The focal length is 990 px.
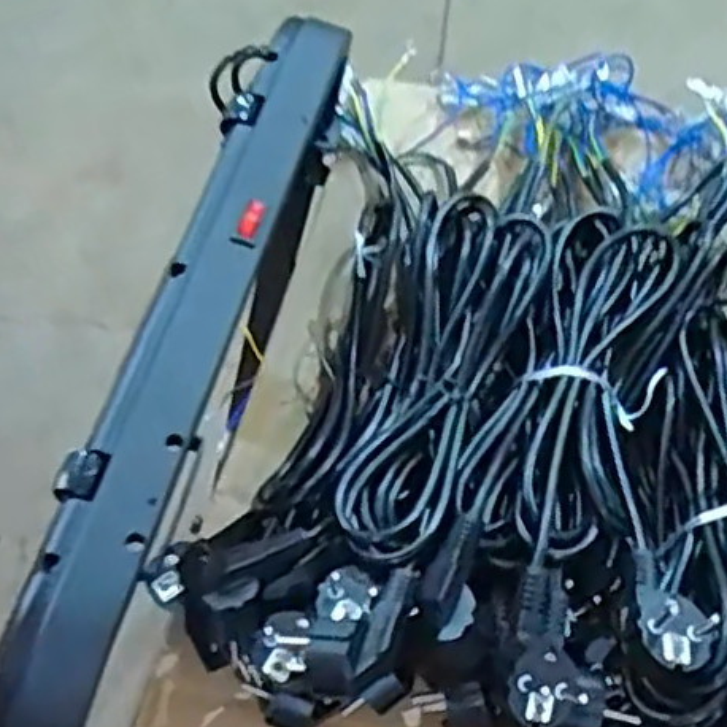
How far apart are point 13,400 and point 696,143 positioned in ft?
4.137

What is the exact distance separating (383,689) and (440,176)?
1.186ft

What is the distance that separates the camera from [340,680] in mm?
436

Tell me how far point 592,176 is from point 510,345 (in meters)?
0.181

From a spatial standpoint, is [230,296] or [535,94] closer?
[230,296]

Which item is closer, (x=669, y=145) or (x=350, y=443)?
(x=350, y=443)

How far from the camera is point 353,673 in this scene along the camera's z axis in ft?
1.411

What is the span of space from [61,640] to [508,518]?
0.763 ft

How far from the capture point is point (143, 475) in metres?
0.450

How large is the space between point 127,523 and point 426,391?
184 millimetres

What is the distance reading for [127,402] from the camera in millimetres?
458

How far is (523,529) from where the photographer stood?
512 millimetres

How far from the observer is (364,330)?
0.613 meters

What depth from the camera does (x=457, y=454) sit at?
527mm

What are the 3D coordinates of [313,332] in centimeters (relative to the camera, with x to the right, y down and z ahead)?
(-3.2, -1.9, 63.0)

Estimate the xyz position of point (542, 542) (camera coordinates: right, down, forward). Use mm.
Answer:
(87, 87, 484)

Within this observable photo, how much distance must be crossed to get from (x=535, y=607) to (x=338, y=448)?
13.7 centimetres

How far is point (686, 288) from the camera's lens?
0.593 meters

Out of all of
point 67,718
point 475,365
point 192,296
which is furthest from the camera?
point 475,365

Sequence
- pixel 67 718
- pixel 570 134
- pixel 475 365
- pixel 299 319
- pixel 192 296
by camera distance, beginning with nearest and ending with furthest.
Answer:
pixel 67 718, pixel 192 296, pixel 475 365, pixel 299 319, pixel 570 134

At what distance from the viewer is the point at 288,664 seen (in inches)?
18.09

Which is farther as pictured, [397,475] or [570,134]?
[570,134]

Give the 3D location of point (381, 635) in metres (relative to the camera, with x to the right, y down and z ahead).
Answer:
(0.008, 0.123, 0.445)
